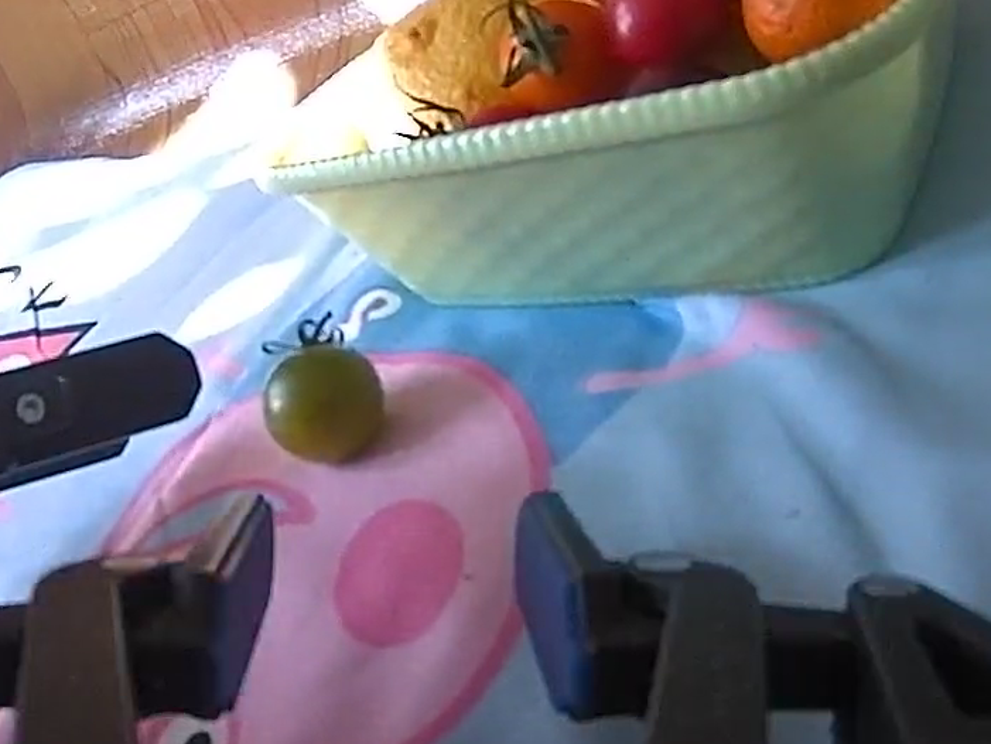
### how wide would u say the green tomato is
In mm, please. Leave out the unit.
26

### Could you figure out which of the green tomato and the basket is farther away?
green tomato

### I'm wondering how far the basket at column 766, row 181 is from the green tomato at column 327, row 398. In mm, please. Leave out the unit.
103

